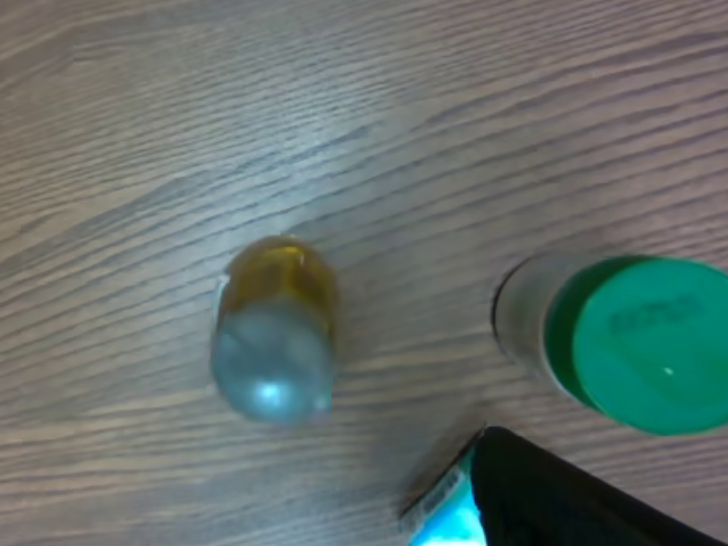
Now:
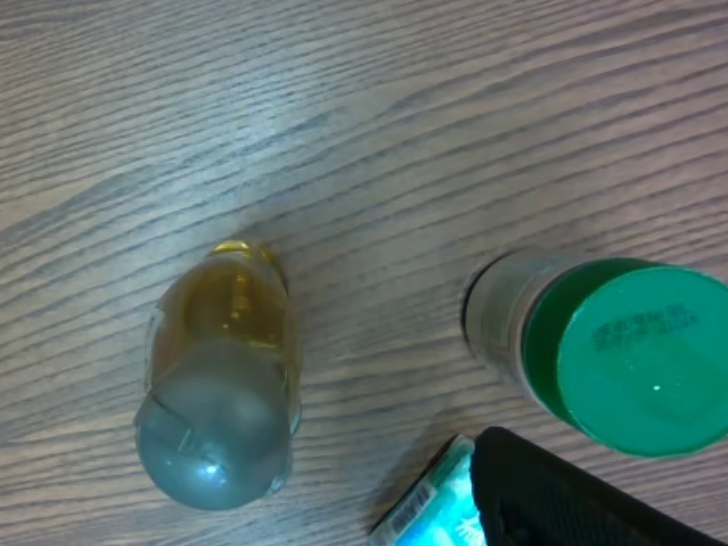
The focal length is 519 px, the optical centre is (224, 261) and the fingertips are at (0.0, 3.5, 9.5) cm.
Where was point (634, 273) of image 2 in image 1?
[645, 264]
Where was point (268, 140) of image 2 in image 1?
[313, 150]
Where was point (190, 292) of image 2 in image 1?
[252, 259]
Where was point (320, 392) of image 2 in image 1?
[357, 381]
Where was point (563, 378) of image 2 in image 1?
[579, 359]
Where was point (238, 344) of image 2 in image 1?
[291, 298]
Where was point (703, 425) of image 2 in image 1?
[711, 406]
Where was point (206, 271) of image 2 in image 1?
[264, 244]
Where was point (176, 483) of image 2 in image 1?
[242, 400]
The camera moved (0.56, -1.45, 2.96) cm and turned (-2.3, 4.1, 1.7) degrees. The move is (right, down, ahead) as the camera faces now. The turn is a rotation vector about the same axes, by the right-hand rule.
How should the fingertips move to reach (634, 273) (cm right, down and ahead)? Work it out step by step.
Match in image 1: (645, 264)
Lens distortion: small
Without the rotation = (645, 264) rotated by (2.3, -4.1, -1.7) degrees = (587, 232)
Parallax in x = 587 - 634 = -47 px
Pixels from centre = 587 - 224 = 363 px
Depth = (focal length · move right - pixels from centre · move ahead) / parallax = (519 · 0.56 - 363 · 2.96) / (-47) = (290.64 - 1074.48) / (-47) = -783.84 / (-47) = 16.7 cm
Right of the camera ≈ 13.4 cm
Down from the camera ≈ 0.4 cm
Offset = (right, down, depth) - fingertips = (13.4, 0.4, 16.7) - (0.0, 3.5, 9.5) = (13.4, -3.1, 7.2) cm
Would closing now pinch that exact spot? no
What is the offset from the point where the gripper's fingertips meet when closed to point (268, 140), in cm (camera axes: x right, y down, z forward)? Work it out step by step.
Match in image 1: (313, 150)
Lens distortion: small, but the point shifts too little to triangulate reliably
Depth by eye ≈ 25.4 cm
Right of the camera = (x - centre x) · depth / focal length = (268 - 224) · 25.4 / 519 = 2.2 cm
Down from the camera = (y - centre y) · depth / focal length = (140 - 261) · 25.4 / 519 = -5.9 cm
Offset = (right, down, depth) - fingertips = (2.2, -5.9, 25.4) - (0.0, 3.5, 9.5) = (2.2, -9.4, 15.9) cm
Would closing now pinch that exact spot? no
